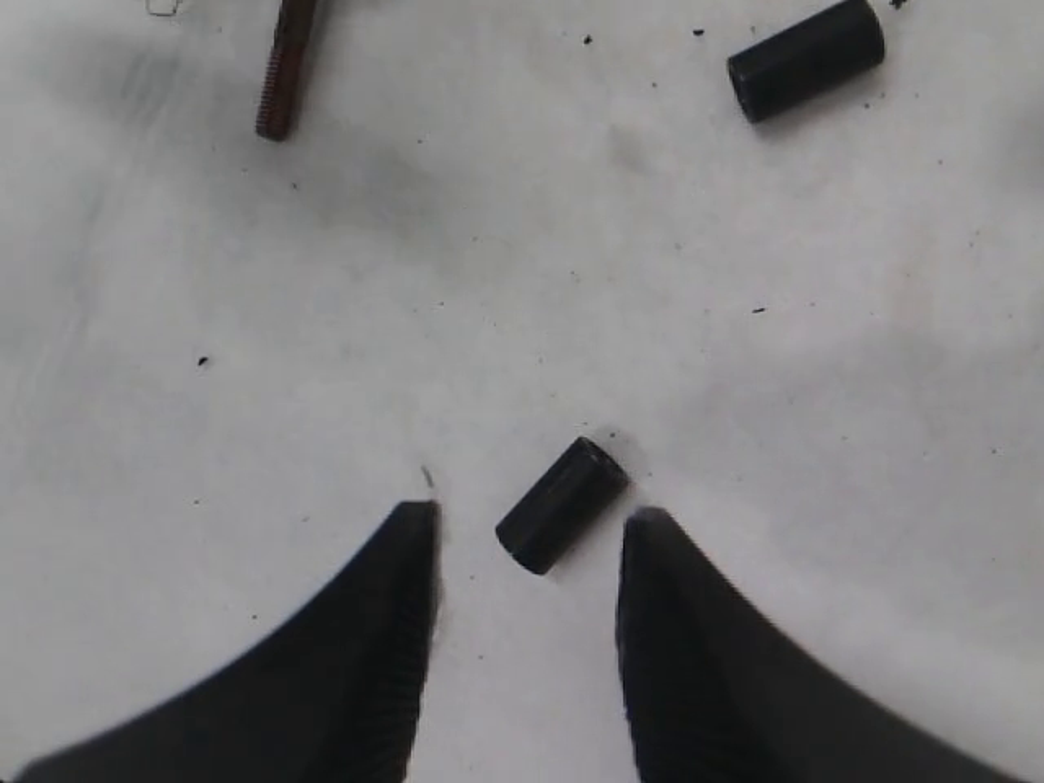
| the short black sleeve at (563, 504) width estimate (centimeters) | 1.7 |
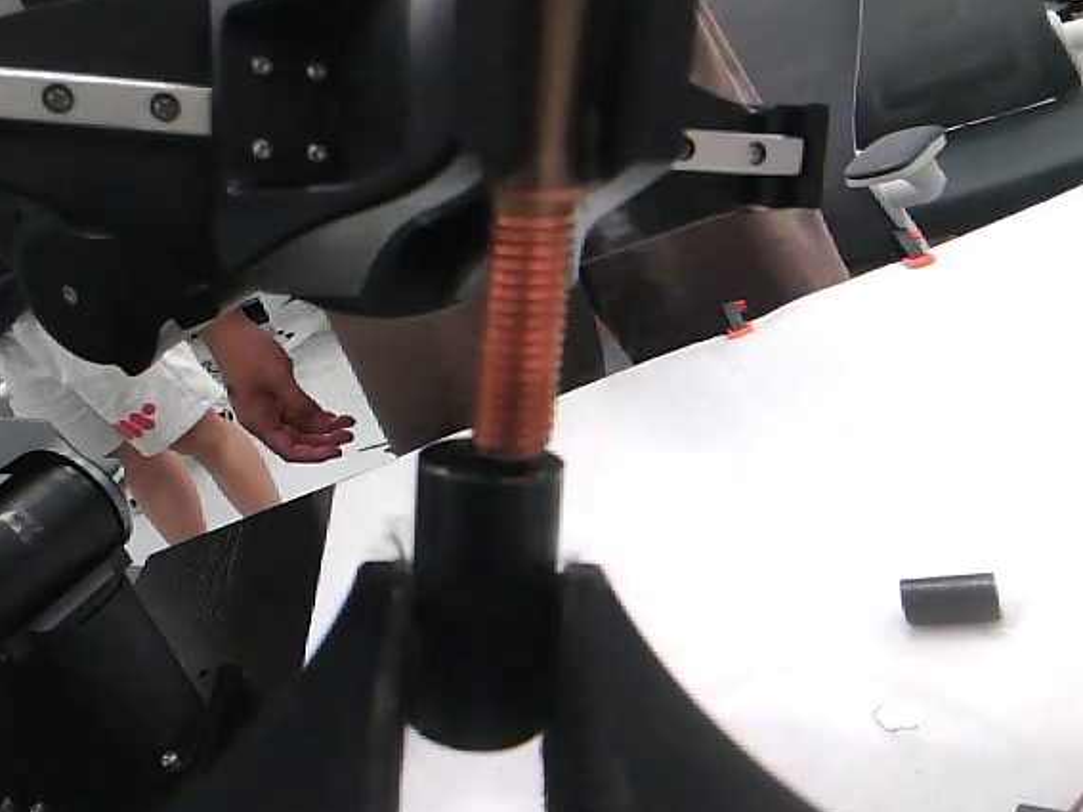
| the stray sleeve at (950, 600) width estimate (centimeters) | 1.9 |
